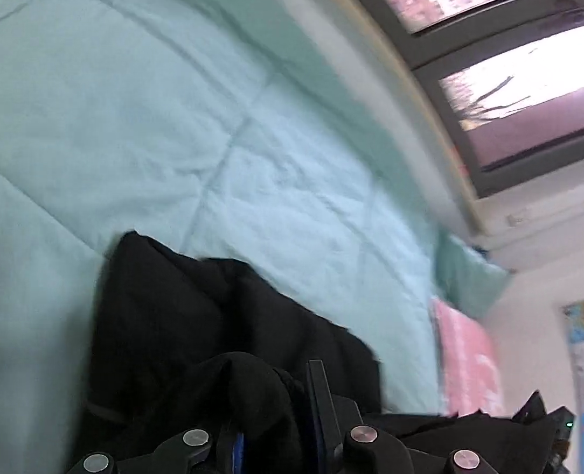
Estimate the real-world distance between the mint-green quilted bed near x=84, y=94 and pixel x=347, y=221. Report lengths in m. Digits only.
0.543
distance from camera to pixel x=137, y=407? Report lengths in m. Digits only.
0.218
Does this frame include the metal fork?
No.
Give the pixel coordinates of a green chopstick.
Not in this picture.
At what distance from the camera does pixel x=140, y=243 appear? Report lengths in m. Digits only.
0.300
